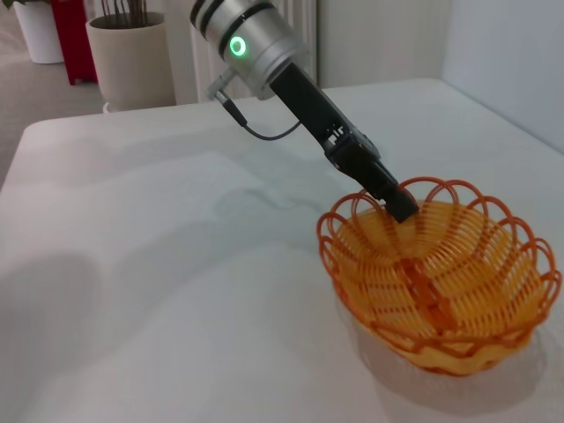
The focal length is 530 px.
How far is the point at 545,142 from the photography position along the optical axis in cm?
60.0

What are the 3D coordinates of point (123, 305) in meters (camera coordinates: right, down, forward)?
(-0.119, 0.067, 0.390)

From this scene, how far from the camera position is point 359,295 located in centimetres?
37.1

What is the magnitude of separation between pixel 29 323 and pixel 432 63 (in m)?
0.729

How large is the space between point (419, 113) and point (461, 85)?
0.106 m

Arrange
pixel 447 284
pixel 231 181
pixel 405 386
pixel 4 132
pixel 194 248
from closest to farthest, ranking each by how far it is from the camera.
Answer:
1. pixel 405 386
2. pixel 447 284
3. pixel 194 248
4. pixel 231 181
5. pixel 4 132

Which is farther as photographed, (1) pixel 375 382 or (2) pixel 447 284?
(2) pixel 447 284

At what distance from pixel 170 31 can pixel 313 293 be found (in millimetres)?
1518

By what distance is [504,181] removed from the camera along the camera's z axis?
1.731ft

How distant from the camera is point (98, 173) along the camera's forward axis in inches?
22.47

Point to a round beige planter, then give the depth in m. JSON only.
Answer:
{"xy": [127, 56], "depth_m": 1.804}

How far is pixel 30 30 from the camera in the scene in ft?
9.602

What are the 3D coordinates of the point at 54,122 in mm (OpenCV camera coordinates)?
(-301, -116, 695)

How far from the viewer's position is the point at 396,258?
399mm

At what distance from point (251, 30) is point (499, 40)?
0.406 m

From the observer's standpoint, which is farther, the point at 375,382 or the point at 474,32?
the point at 474,32

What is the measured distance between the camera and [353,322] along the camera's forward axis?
1.201 feet

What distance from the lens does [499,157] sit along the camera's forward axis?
573 mm
